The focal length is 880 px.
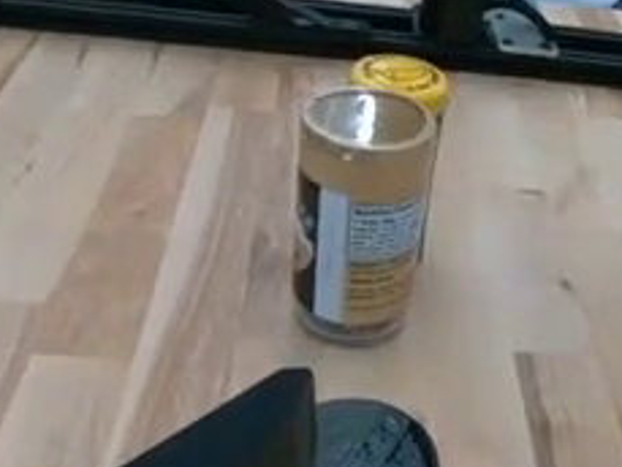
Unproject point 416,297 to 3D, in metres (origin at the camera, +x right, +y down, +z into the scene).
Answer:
(0.057, 0.034, 0.462)

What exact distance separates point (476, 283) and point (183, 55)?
32.1 centimetres

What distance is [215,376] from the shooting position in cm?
41.0

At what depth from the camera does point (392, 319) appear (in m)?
0.425

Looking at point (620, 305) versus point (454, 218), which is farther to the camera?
point (454, 218)

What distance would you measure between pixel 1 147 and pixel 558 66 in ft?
1.348

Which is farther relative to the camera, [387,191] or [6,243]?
[6,243]

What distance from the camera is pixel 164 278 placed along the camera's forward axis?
0.466 metres

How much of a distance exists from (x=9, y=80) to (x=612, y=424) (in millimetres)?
455

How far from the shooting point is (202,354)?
42.1 centimetres

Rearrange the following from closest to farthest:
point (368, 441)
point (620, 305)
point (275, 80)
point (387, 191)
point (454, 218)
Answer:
1. point (368, 441)
2. point (387, 191)
3. point (620, 305)
4. point (454, 218)
5. point (275, 80)

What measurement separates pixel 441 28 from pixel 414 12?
61 millimetres

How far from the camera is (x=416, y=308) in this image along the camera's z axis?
0.454 metres

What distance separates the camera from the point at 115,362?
1.360 feet

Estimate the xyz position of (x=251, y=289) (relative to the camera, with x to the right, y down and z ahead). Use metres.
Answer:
(-0.028, 0.029, 0.461)

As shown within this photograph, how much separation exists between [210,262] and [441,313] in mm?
125

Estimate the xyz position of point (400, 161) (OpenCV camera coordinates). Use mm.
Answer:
(39, -30, 368)

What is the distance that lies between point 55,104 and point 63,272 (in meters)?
0.182

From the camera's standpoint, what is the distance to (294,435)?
94 mm

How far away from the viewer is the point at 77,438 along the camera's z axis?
376 millimetres

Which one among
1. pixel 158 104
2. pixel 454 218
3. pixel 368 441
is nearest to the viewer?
pixel 368 441

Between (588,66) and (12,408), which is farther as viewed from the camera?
(588,66)

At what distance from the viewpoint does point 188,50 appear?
2.273 ft
